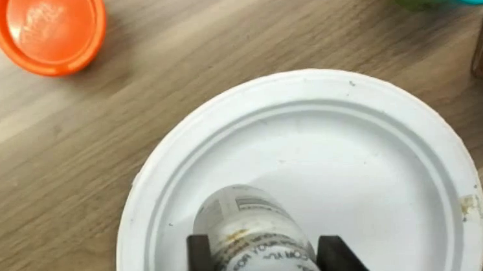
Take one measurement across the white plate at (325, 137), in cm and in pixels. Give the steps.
Real size ≈ 19.9 cm
Opposite edges: (134, 180), (481, 188)
Size in the image = √((481 − 134)² + (188 − 180)²) = 347 px
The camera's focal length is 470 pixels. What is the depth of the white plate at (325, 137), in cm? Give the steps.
Depth = focal length × real size ÷ size in the image = 470 × 19.9 ÷ 347 = 27.0 cm
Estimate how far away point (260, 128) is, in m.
0.272
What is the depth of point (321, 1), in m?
0.268
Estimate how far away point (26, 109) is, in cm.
27.0
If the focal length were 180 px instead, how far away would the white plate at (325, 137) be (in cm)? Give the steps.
Depth = focal length × real size ÷ size in the image = 180 × 19.9 ÷ 347 = 10.3 cm
